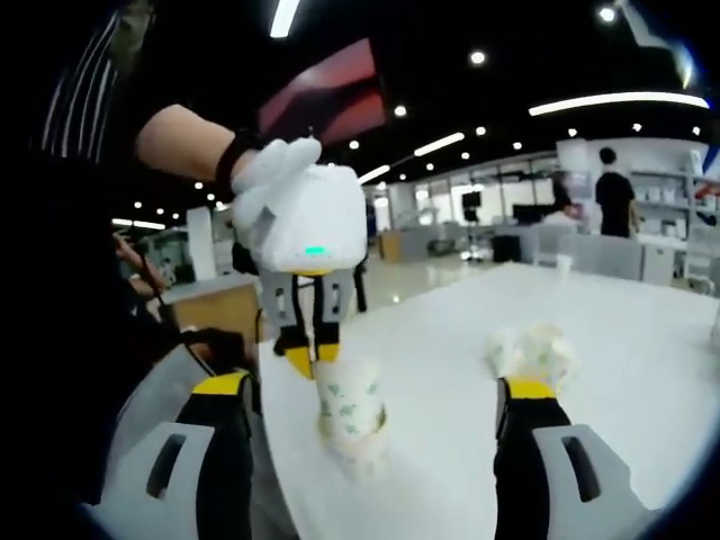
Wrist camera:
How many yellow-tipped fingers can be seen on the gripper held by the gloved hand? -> Two fingers
Which of point <423, 381> and the white paper cup at <350, 402> is the camera farther from? -> It would be point <423, 381>.
Calculate the distance from point <298, 254> to point <278, 311>. (Unit: m) -> It's about 0.090m.
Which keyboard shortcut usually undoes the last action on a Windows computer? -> Ctrl+Z
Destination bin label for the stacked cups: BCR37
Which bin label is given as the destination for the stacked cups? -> The stacked cups should go to the bin labelled BCR37.
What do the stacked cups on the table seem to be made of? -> They seem to be made of paper.
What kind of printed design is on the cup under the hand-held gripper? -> Small green leaf-like shapes
